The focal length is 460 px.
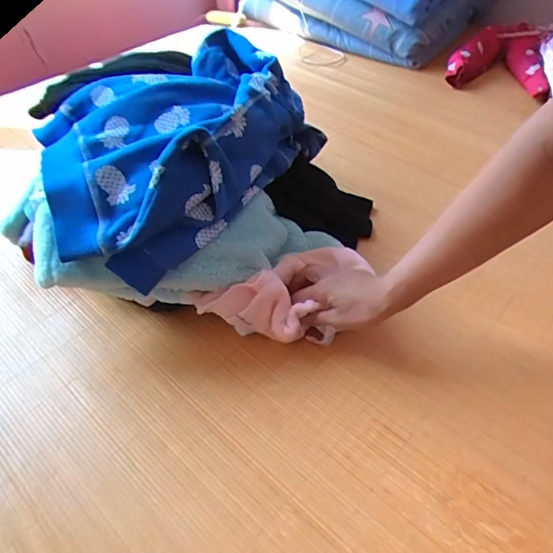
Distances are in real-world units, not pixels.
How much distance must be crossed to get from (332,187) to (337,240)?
12.1 centimetres

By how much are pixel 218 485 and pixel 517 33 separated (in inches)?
51.02

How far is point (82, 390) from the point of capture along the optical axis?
57.7 centimetres

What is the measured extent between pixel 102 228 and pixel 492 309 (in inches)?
20.84

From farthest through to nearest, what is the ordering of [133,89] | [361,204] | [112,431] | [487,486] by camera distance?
1. [361,204]
2. [133,89]
3. [112,431]
4. [487,486]

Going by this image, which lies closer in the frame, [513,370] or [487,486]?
[487,486]

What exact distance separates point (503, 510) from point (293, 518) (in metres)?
0.212

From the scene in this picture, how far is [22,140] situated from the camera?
970 mm

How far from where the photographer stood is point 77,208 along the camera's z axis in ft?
1.714

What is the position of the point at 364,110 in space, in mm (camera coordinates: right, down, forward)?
(200, -375, 1053)

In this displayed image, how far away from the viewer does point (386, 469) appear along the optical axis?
1.657 feet

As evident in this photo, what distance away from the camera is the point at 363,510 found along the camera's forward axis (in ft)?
1.571

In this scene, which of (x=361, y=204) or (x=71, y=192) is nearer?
(x=71, y=192)

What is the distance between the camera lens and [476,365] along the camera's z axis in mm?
600

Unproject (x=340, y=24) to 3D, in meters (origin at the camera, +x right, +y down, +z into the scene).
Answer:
(0.165, -0.645, 1.190)

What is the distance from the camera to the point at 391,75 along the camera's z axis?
1169 millimetres

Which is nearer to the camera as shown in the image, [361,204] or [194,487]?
[194,487]

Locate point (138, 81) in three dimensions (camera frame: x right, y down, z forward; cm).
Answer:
(-18.0, -25.6, 60.8)

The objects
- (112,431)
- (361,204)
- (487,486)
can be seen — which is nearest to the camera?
(487,486)

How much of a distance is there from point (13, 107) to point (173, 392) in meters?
0.777

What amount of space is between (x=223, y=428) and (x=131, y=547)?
5.85 inches

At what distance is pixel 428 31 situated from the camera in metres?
1.126

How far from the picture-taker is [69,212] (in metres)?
0.520
